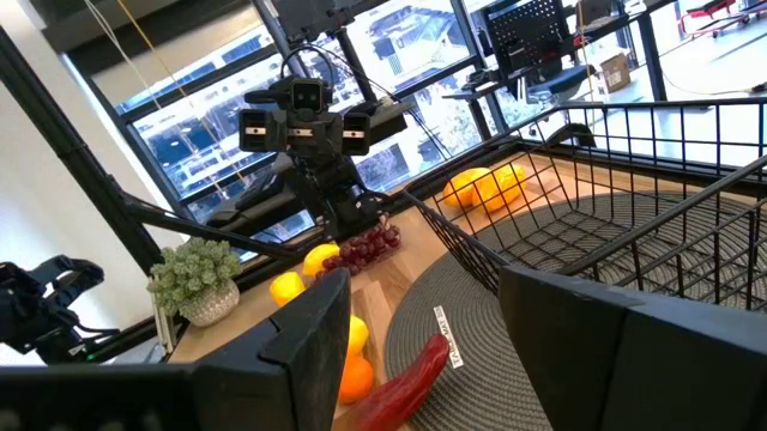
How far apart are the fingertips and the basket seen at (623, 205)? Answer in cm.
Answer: 43.0 centimeters.
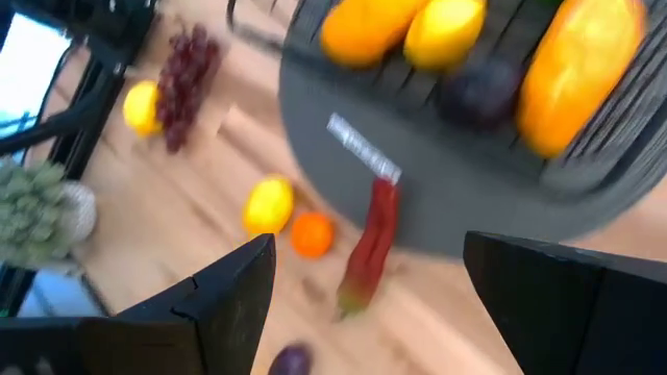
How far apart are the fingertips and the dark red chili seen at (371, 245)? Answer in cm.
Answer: 19.5 centimeters.
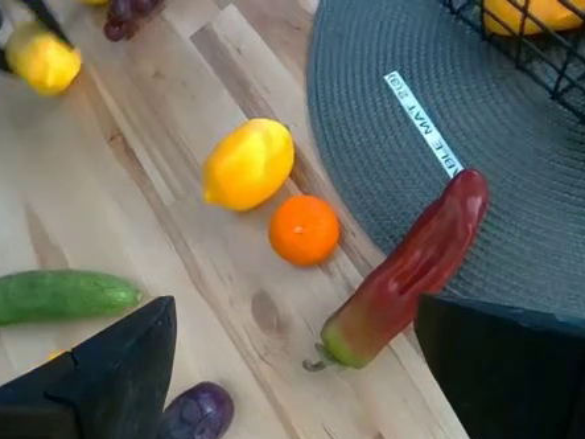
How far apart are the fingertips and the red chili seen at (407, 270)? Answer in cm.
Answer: 14.6 centimeters.
